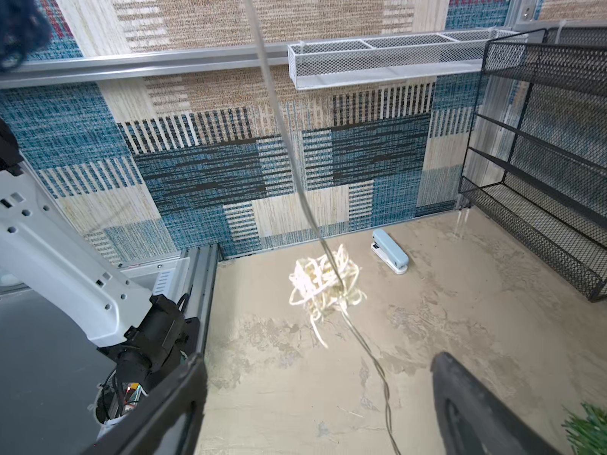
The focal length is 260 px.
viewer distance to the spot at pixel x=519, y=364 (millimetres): 377
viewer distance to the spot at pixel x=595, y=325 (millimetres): 405
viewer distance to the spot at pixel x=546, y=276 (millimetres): 493
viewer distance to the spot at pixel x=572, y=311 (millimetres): 429
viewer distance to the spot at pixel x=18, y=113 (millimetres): 481
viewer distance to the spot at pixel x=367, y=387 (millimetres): 383
